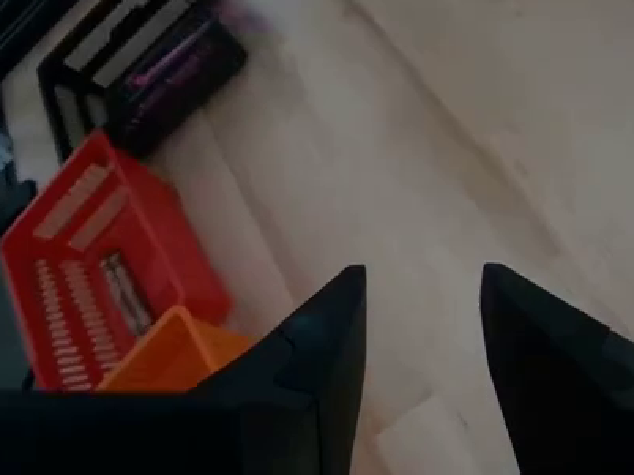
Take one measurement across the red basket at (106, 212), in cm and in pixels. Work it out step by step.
True span ≈ 12.1 cm
Opposite edges: (13, 300), (182, 215)
Span in pixels = √((182 − 13)² + (300 − 215)²) = 189 px
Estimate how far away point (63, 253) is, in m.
0.375
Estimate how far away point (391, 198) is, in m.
0.297
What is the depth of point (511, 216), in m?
0.264
